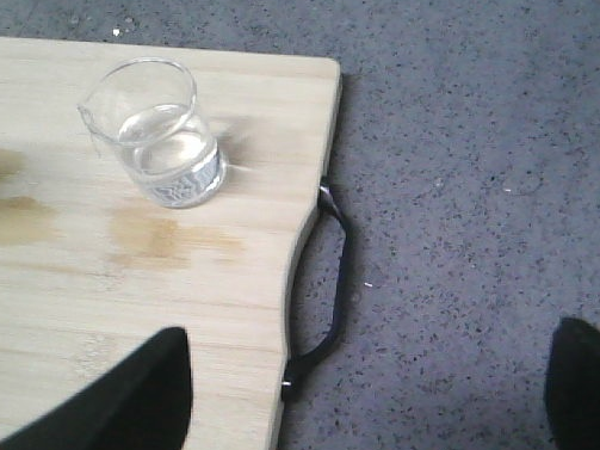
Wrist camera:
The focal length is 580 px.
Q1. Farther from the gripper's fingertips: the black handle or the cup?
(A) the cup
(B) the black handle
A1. A

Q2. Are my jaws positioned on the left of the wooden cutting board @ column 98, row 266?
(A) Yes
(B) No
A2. B

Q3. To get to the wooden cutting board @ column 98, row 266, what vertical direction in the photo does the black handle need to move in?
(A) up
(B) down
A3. A

